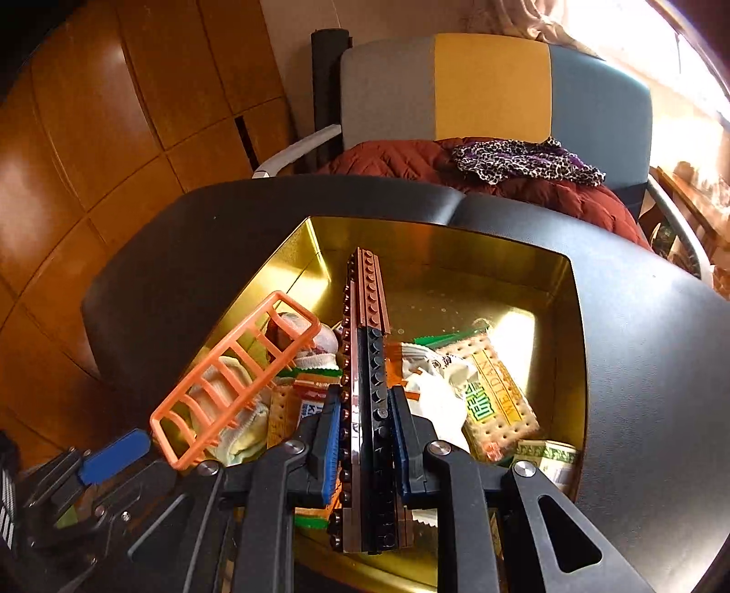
From the camera, how far is the red jacket at (411,160), in metres?

0.692 m

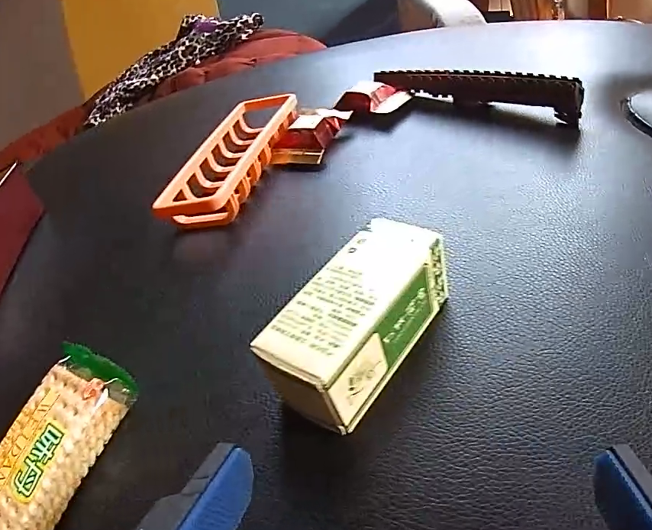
From the camera, how far is the black ridged bar at (485,85), in metres?

0.296 m

